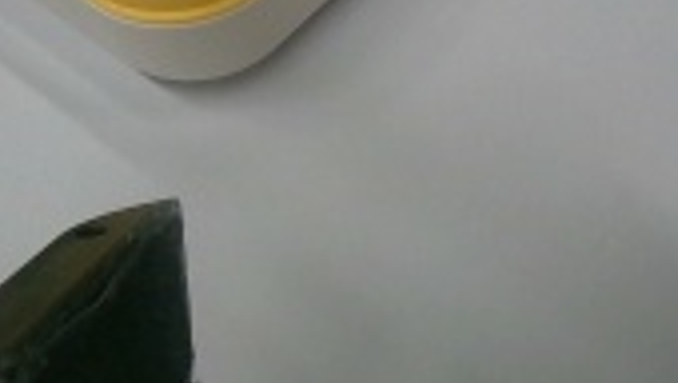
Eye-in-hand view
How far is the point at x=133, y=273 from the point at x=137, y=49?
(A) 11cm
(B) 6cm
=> (A)
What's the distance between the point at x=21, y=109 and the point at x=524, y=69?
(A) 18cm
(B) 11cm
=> (B)
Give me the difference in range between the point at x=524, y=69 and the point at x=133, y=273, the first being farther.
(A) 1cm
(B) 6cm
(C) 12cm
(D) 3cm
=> (C)
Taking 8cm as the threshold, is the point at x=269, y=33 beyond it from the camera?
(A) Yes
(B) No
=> (A)
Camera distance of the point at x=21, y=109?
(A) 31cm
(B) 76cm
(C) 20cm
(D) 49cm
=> (C)
